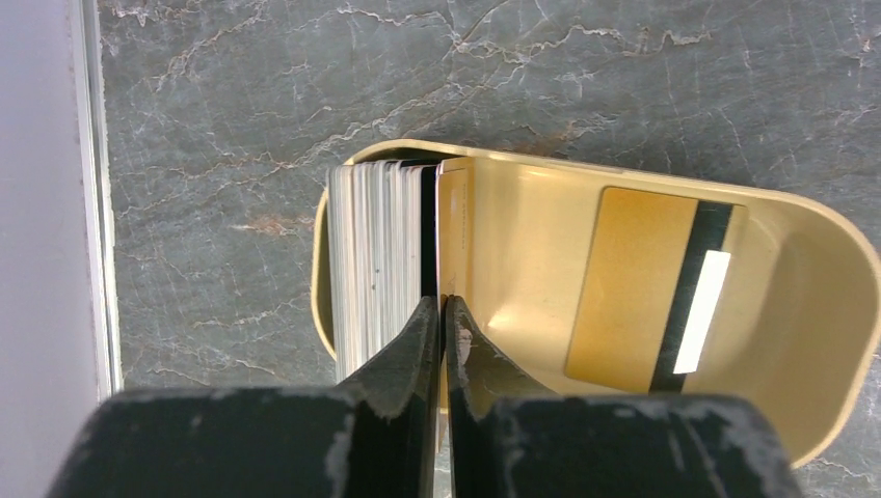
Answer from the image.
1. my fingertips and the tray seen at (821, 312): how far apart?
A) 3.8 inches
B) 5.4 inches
B
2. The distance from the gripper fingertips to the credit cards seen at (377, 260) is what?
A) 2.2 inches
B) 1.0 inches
B
